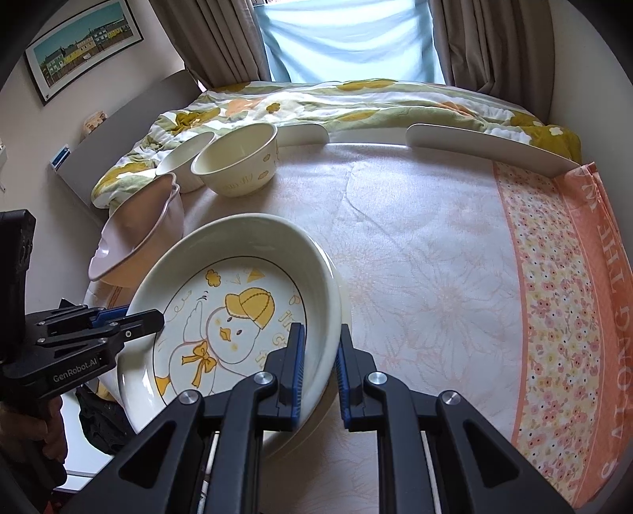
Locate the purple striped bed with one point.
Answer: I can't spot any purple striped bed.
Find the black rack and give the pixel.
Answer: I can't find the black rack in this picture.
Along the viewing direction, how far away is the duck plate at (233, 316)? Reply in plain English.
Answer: 6.3 inches or so.
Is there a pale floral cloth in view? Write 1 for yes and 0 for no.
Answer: 1
